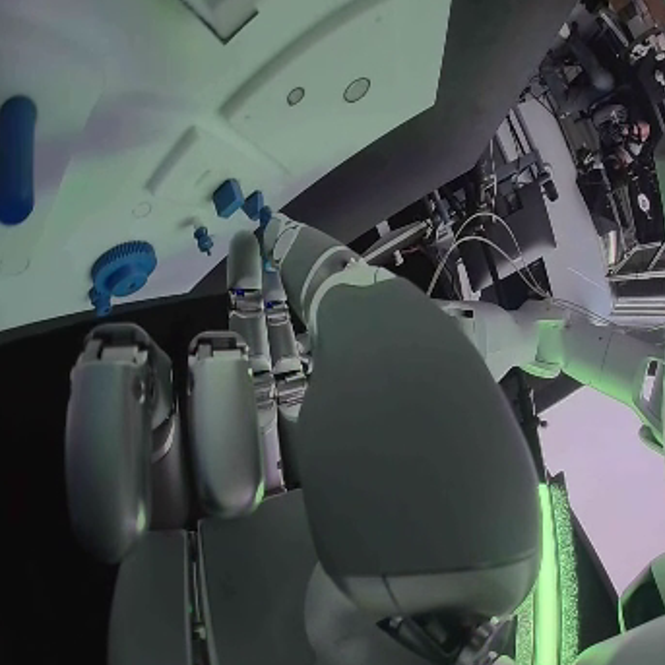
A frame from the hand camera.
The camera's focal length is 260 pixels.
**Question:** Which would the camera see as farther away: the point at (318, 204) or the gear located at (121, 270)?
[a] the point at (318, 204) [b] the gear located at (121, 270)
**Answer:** [a]

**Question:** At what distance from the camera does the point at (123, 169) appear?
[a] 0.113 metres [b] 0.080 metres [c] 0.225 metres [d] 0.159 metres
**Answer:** [a]

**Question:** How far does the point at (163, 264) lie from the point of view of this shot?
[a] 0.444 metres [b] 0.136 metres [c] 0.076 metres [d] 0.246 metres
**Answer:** [d]

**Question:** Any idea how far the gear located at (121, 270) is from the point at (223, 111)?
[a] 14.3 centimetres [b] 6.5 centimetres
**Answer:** [a]

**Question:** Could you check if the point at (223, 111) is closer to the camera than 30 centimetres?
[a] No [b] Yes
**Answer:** [b]

